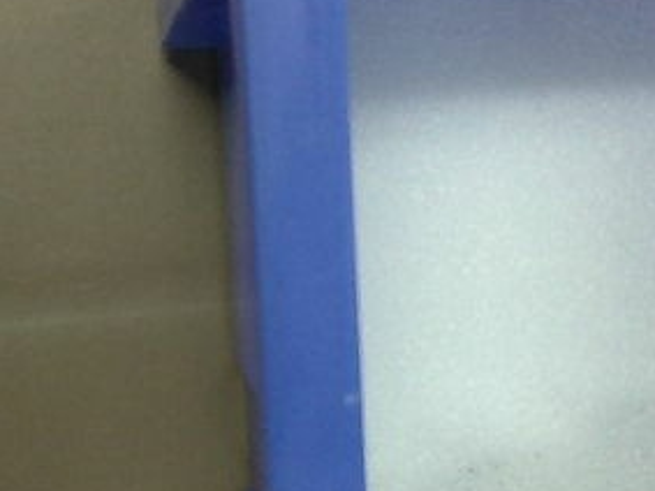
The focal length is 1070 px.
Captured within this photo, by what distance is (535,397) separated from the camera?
251mm

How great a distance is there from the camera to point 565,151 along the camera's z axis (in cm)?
25.2

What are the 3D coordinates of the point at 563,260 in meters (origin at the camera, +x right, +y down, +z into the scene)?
(0.055, 0.004, 0.253)

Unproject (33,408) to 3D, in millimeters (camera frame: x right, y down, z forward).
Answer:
(-67, 37, 239)

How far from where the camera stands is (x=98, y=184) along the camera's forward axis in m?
0.240

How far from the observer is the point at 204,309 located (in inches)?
9.69

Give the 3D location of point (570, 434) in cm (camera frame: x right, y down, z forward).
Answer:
(5.8, 4.5, 25.4)

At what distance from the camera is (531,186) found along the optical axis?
0.250 metres

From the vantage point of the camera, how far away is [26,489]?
24.0 centimetres

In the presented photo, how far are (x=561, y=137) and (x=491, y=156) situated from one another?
0.017m

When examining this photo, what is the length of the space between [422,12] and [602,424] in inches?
4.16

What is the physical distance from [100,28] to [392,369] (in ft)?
0.327

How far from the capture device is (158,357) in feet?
0.802

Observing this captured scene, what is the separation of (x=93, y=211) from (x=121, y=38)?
0.039 metres

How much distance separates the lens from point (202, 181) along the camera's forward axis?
24.5 centimetres

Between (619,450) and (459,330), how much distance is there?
52 mm

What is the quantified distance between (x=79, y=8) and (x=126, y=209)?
0.147 ft

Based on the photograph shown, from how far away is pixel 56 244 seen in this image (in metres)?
0.239
